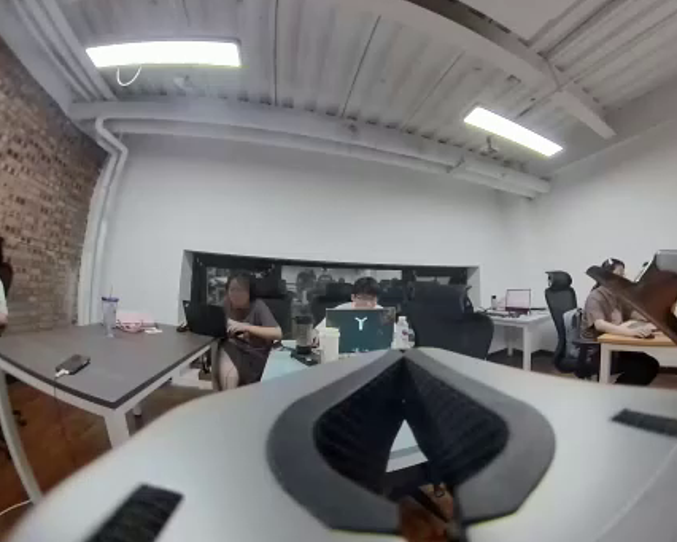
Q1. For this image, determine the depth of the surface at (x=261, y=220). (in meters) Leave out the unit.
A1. 2.482

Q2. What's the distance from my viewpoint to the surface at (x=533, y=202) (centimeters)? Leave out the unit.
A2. 267.6

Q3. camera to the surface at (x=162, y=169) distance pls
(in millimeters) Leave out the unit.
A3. 2255

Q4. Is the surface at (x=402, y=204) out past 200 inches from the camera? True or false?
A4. false

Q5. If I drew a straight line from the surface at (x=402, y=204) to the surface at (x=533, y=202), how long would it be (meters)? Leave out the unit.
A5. 2.035

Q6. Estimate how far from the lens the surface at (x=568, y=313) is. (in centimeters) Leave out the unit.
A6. 136.2

